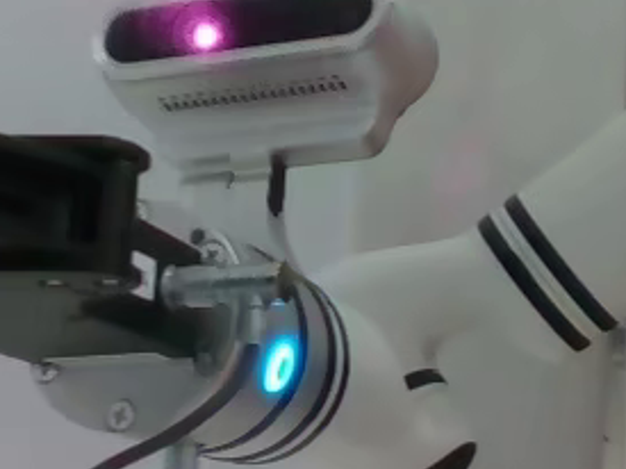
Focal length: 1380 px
- depth to the surface at (x=613, y=415): 1.8 metres
- the surface at (x=67, y=67) vs the surface at (x=618, y=408) closest: the surface at (x=67, y=67)
- the surface at (x=606, y=17) to the surface at (x=618, y=408) dist: 0.5 metres
- distance from the surface at (x=529, y=73) to the surface at (x=588, y=456): 0.5 metres
- the surface at (x=67, y=67) → the surface at (x=613, y=415) length: 1.2 metres
